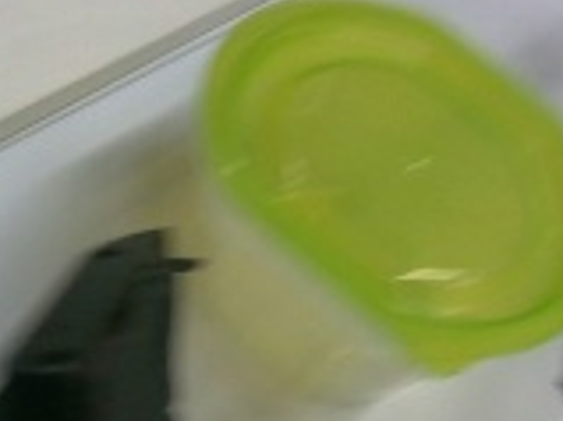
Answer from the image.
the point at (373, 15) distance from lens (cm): 20.6
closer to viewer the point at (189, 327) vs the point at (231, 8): point at (189, 327)
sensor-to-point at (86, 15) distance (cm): 24.3
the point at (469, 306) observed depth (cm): 16.0
